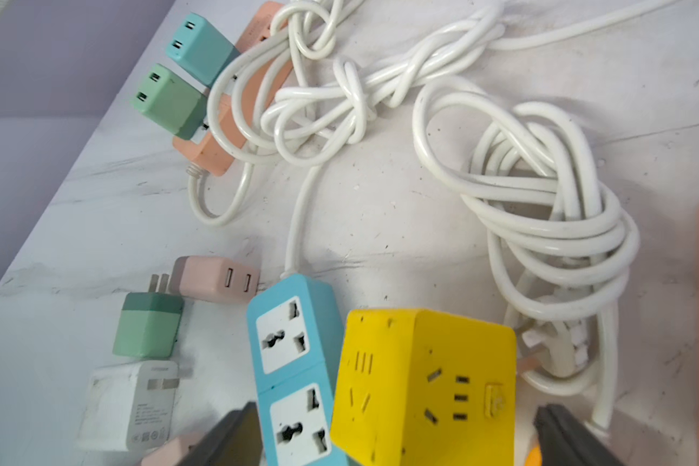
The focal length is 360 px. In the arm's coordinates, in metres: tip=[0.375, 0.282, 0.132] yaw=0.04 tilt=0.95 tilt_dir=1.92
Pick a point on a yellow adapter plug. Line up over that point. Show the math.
Yellow adapter plug: at (428, 367)
Where the gripper would land: (445, 417)
Gap right in the picture ~ -0.004 m
Gap up in the picture ~ 0.016 m
Picture right, in the arm's axes = (cos(yaw), sin(yaw)) = (cos(0.04), sin(0.04)) = (0.999, 0.040)
Picture up, in the arm's axes = (-sin(yaw), cos(yaw)) = (-0.040, 0.999)
Move = gap right * picture right + gap up * picture up = -0.004 * (0.999, 0.040) + 0.016 * (-0.040, 0.999) = (-0.005, 0.016) m
Goal = tip + move = (0.375, 0.282) + (-0.005, 0.016) = (0.370, 0.298) m
Distance to move = sqrt((-0.005)**2 + 0.016**2) = 0.017 m
Lined up before the move (within 0.02 m)? 0.017 < 0.02, so yes
